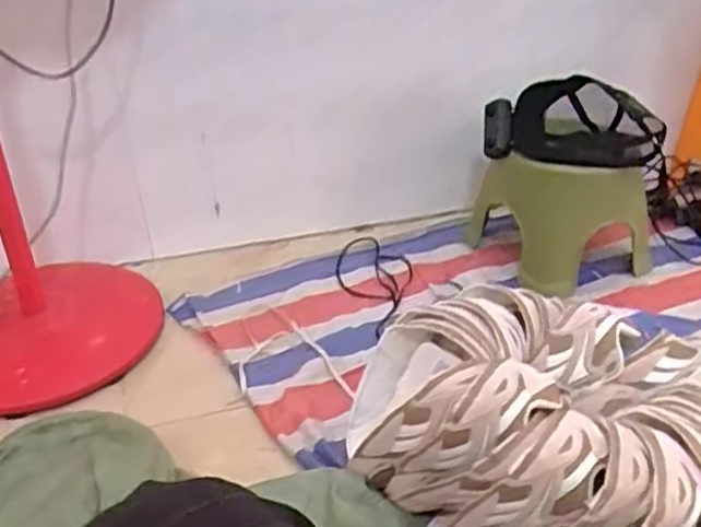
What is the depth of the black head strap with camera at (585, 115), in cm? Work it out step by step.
Endpoints: (484, 112), (667, 129)
True span ≈ 31.7 cm
Apparent span = √((667 − 484)² + (129 − 112)²) = 184 px
Focal length ≈ 740 px
Depth = focal length × true span ÷ apparent span = 740 × 31.7 ÷ 184 = 127.5 cm
